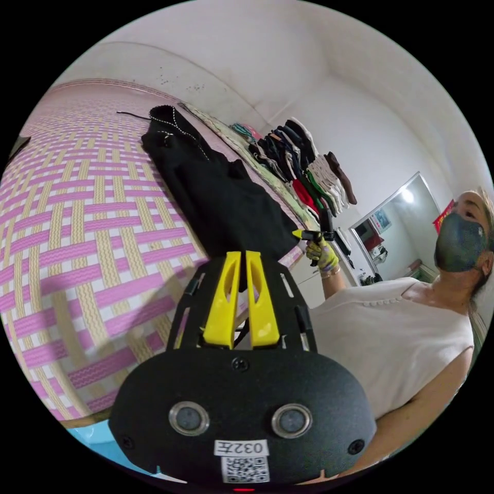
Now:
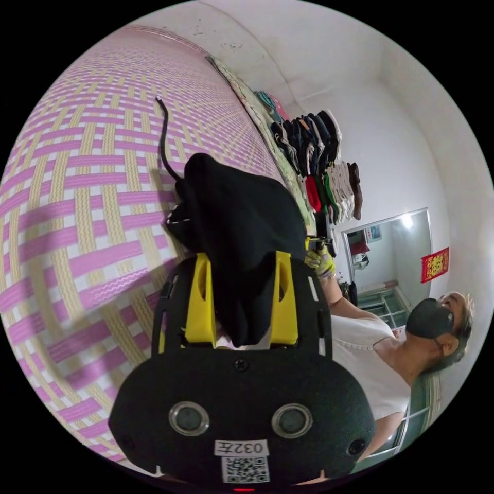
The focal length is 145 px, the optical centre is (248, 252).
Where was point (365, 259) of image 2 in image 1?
[383, 250]
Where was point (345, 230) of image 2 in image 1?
[352, 225]
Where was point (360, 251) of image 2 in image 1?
[375, 244]
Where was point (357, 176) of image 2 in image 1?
[335, 161]
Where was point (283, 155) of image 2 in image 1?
[265, 169]
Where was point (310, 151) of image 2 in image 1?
[288, 158]
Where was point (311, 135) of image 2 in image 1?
[284, 143]
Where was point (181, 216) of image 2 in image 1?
moved
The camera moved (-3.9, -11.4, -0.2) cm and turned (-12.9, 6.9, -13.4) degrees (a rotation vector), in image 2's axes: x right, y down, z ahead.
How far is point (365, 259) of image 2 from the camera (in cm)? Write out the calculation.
Same point in image 1: (383, 250)
Lens distortion: too large to triangulate
Depth ≈ 264.7 cm
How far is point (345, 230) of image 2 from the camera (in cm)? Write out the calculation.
Same point in image 1: (352, 225)
Lens distortion: too large to triangulate
Depth ≈ 150.0 cm
